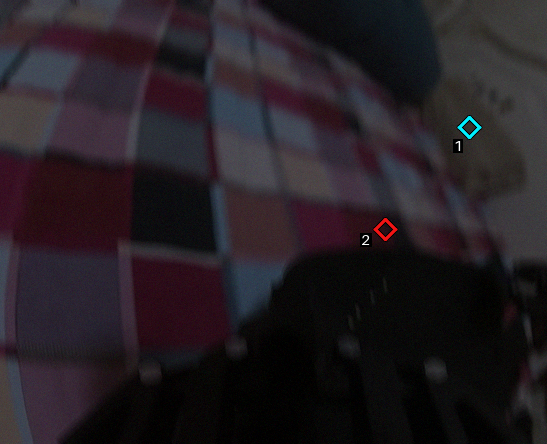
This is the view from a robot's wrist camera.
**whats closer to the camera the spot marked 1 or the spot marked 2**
the spot marked 2

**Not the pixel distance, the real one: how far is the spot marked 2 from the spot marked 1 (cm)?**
approximately 64.3 centimeters

